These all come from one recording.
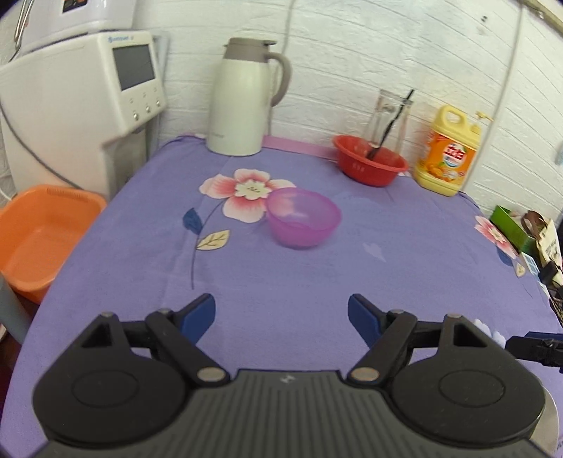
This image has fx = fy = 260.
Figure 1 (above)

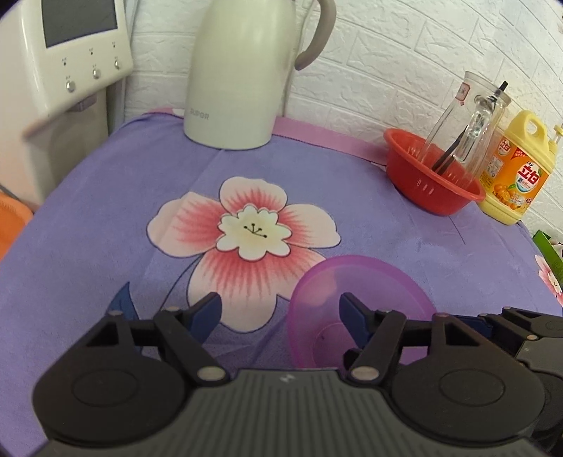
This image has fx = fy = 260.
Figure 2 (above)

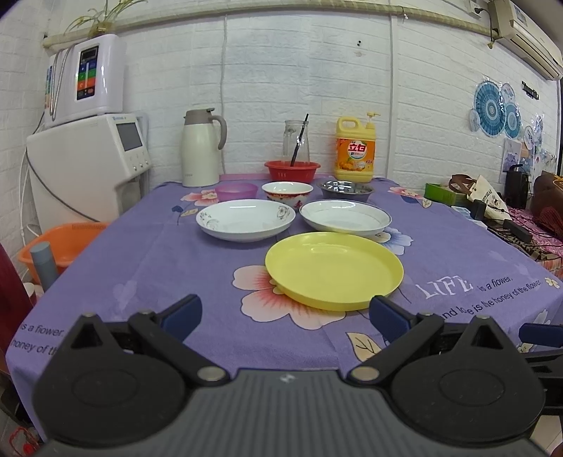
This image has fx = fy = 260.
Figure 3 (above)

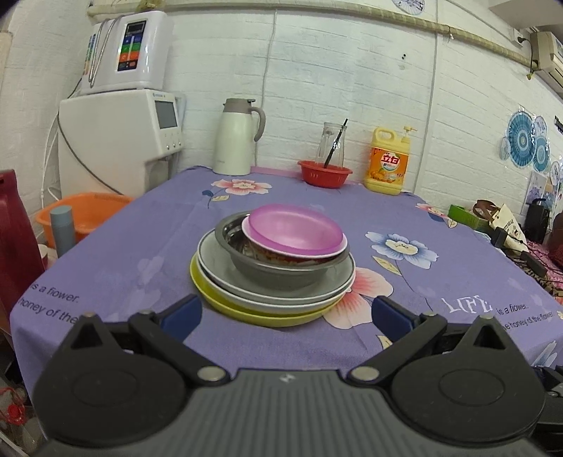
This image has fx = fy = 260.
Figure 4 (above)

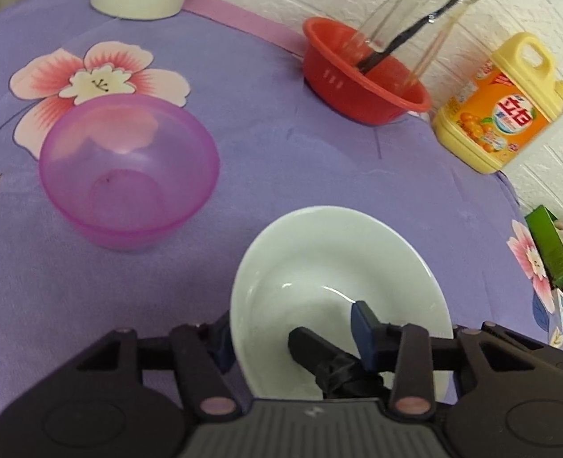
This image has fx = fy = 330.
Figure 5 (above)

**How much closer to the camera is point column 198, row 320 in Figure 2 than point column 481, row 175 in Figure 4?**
90.1 cm

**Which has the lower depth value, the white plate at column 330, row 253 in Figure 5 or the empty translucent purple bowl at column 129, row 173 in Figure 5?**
the white plate

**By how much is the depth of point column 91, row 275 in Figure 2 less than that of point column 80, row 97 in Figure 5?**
6.9 cm

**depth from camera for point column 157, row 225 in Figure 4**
39.7 cm

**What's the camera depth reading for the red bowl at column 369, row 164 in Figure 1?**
50.3 cm

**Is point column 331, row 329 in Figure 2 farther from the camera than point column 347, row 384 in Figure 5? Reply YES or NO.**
YES

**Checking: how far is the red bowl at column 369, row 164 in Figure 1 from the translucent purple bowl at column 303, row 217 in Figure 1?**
21.2 cm

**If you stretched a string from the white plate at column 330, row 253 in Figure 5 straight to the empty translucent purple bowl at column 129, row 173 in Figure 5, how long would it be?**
14.0 cm

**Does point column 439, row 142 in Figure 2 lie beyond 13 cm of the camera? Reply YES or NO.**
YES

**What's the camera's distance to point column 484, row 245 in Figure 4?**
53.8 cm

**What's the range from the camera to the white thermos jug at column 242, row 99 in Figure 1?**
46.9 cm

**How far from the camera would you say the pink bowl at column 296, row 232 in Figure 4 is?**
31.1 cm

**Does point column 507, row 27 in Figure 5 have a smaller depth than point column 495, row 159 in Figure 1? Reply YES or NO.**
YES

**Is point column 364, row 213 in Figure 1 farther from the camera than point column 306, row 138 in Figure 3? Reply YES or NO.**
NO

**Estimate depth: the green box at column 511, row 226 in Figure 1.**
71.9 cm

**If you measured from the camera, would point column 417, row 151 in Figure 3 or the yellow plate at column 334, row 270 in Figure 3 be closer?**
the yellow plate at column 334, row 270 in Figure 3

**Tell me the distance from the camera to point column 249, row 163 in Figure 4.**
85.9 cm

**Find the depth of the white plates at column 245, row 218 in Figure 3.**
51.5 cm

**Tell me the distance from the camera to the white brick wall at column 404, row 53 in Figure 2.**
33.1 cm

